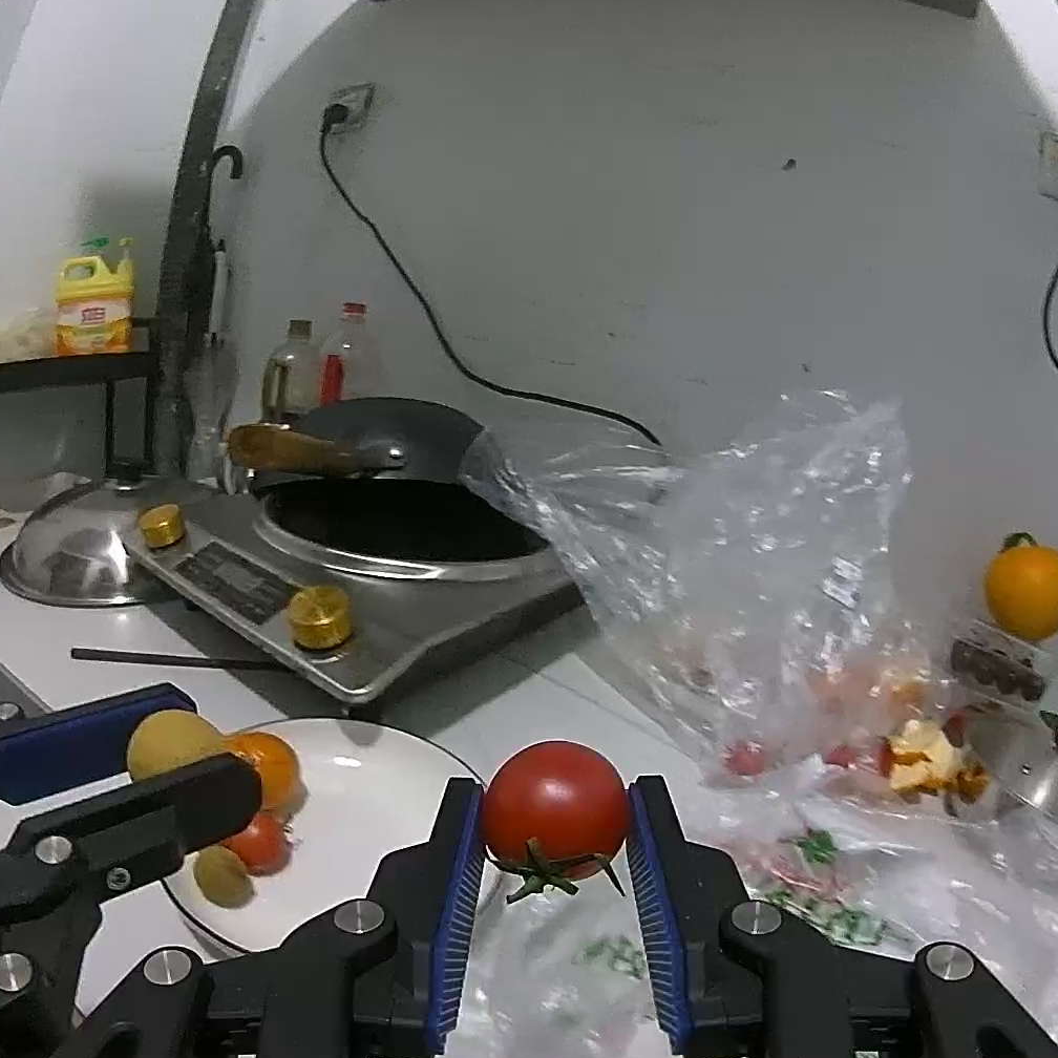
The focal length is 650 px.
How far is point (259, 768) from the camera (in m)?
0.297
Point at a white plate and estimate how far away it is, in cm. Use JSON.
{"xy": [373, 783], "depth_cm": 35.5}
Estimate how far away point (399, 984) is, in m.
0.070
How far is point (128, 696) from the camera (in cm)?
12.9
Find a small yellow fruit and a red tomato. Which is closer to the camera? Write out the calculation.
Small yellow fruit: at (1032, 579), depth ≈ 47.0 cm
Red tomato: at (559, 792), depth ≈ 11.2 cm
Comparison: 11.2 < 47.0
Closer to the camera: red tomato
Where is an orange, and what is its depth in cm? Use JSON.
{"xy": [279, 764], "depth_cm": 30.6}
